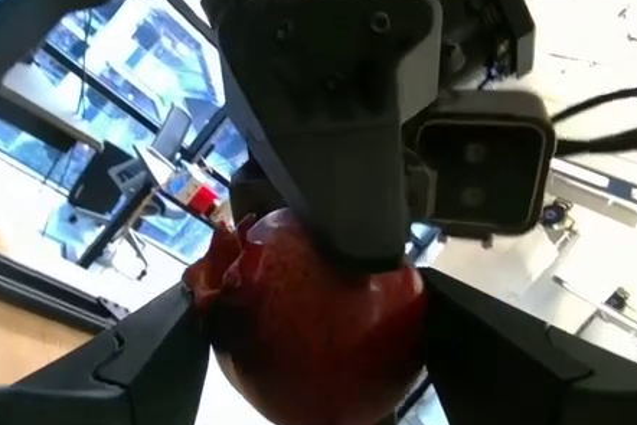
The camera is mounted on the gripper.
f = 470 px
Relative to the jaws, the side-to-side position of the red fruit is 0.4 cm to the left.
